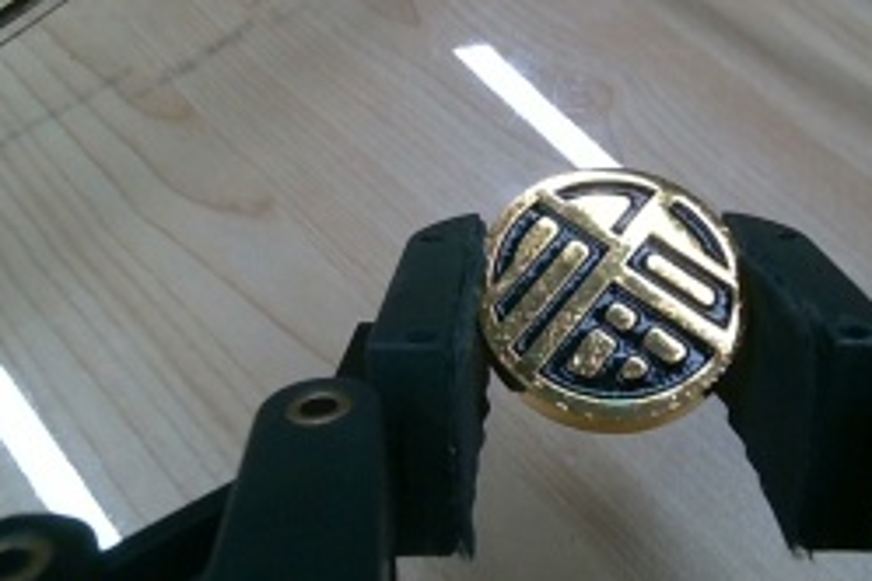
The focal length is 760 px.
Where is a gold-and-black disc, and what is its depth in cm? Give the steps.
Location: (618, 292)
Opposite edges: (614, 169), (614, 432)
Apparent size = 432 − 169 = 263 px
Actual size ≈ 3.2 cm
Depth = focal length × actual size / apparent size = 760 × 3.2 / 263 = 9.2 cm
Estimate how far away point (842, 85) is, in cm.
18.4
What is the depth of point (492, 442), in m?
0.138
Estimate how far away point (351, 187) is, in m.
0.165
